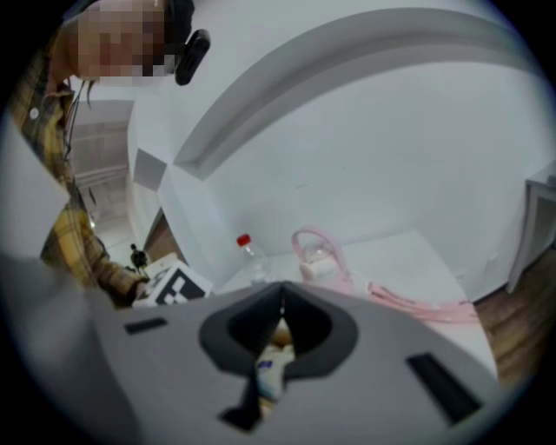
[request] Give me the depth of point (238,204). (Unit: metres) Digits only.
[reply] 0.661
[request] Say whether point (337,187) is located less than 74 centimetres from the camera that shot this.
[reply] Yes
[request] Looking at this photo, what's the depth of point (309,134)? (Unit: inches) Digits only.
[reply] 16.2
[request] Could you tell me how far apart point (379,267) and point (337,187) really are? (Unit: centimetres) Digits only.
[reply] 28.9
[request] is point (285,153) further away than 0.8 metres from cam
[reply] No
